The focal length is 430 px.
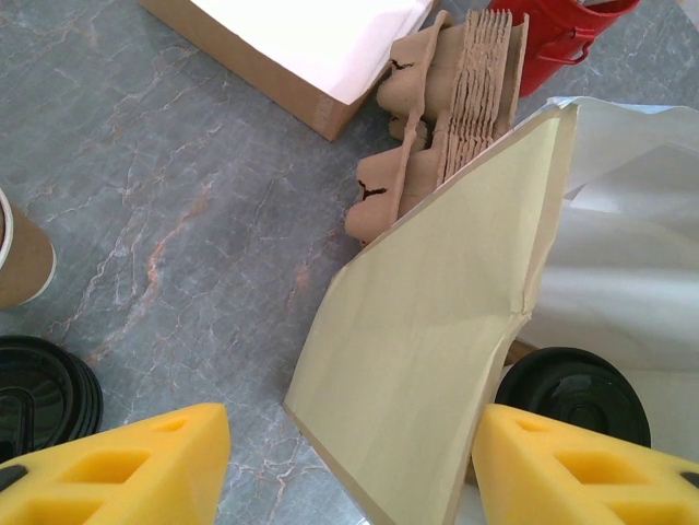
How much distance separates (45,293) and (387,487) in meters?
0.303

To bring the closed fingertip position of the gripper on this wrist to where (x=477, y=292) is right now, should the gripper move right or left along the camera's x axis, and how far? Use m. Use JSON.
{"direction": "right", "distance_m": 0.032}

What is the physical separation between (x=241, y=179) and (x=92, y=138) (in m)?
0.118

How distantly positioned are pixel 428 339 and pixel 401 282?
4.5cm

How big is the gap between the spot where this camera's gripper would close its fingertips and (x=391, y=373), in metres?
0.045

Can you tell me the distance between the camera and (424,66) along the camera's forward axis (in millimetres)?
307

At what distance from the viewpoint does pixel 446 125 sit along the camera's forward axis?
12.03 inches

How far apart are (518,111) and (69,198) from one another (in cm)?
40.9

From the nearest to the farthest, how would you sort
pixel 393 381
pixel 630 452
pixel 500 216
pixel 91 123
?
pixel 630 452 < pixel 500 216 < pixel 393 381 < pixel 91 123

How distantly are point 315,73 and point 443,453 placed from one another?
0.320 metres

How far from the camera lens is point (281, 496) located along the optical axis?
315 mm

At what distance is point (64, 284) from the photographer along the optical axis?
30.9cm

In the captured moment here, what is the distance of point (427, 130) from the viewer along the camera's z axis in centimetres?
32.6

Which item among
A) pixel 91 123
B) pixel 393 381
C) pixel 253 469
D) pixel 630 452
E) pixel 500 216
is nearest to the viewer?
pixel 630 452

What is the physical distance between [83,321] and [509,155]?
31.0 centimetres

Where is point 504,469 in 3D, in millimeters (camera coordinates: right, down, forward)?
(29, 37, 77)

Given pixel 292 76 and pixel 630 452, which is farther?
pixel 292 76

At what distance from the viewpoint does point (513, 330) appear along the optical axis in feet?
0.294

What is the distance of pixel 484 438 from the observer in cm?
8.6

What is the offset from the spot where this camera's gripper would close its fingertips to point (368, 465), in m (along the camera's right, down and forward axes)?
(0.006, 0.022, 0.026)

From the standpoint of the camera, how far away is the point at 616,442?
0.234 ft

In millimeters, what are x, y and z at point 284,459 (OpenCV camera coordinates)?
(-45, 147, 320)

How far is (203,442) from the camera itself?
7.9 centimetres

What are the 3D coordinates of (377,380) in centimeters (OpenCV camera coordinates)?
(1.1, 4.0, 14.6)

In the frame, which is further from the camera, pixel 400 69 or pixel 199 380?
pixel 400 69

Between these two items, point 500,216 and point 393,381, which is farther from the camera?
point 393,381

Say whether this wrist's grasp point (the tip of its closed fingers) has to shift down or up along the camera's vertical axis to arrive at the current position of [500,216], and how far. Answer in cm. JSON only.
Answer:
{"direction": "up", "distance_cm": 4.7}
